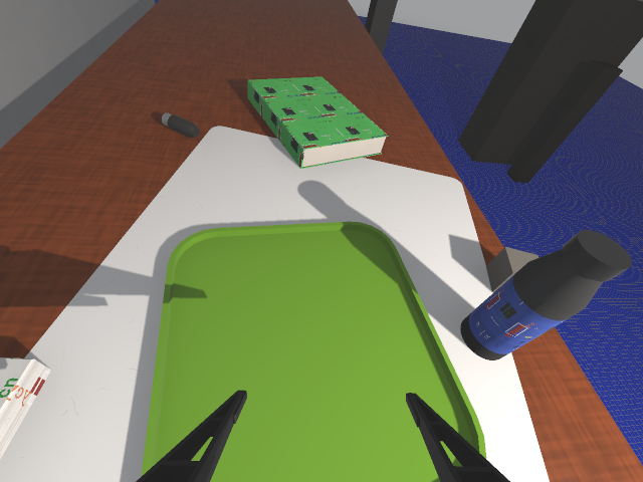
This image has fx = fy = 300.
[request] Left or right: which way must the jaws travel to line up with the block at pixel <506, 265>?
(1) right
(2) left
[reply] (1) right
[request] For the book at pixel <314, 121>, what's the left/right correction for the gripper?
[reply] 1.7 centimeters left
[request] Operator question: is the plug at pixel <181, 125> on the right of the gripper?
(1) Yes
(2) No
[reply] (2) No
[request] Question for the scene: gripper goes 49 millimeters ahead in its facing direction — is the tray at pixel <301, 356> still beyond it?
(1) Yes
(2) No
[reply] (1) Yes
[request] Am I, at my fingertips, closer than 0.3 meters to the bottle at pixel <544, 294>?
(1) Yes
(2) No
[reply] (1) Yes
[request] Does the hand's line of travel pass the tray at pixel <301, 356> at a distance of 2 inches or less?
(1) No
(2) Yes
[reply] (2) Yes
